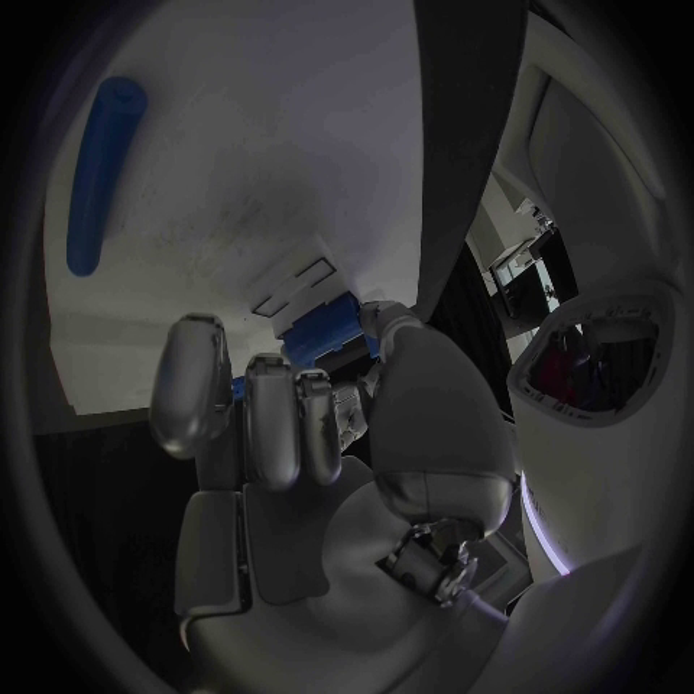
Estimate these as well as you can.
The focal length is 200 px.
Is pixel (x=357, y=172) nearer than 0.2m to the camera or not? Yes
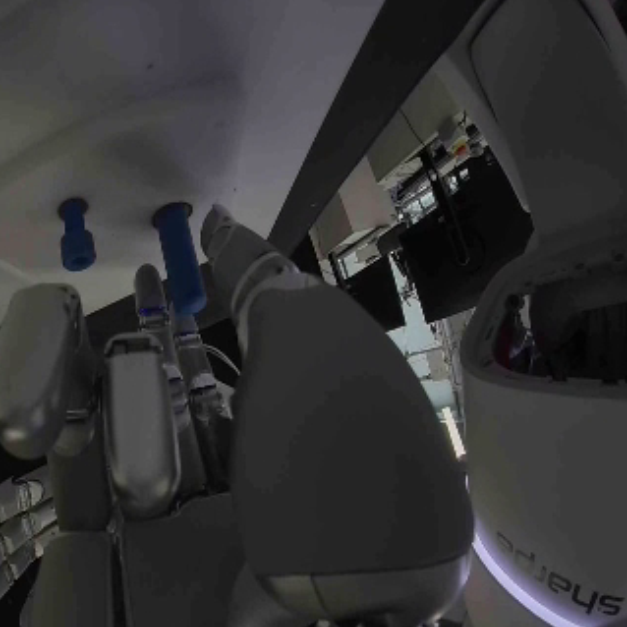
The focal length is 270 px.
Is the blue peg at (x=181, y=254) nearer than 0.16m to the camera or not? Yes
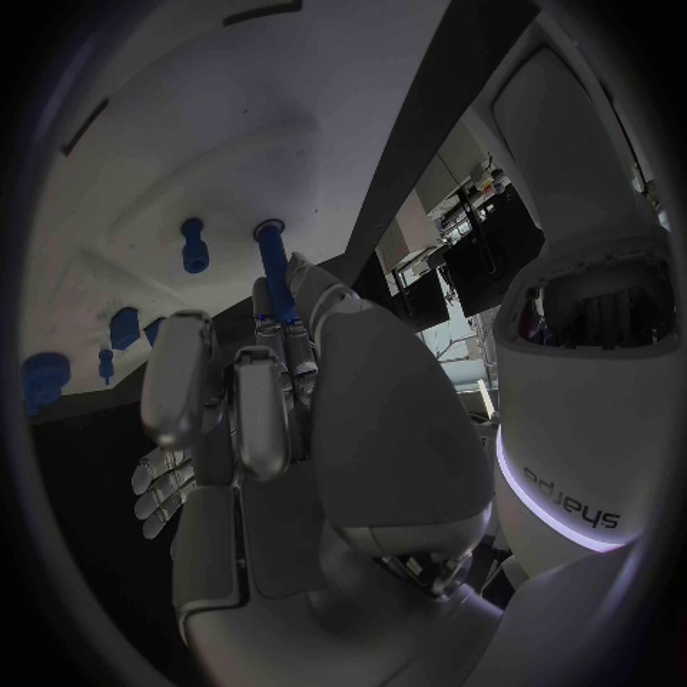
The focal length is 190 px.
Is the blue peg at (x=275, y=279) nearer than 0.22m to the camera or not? Yes
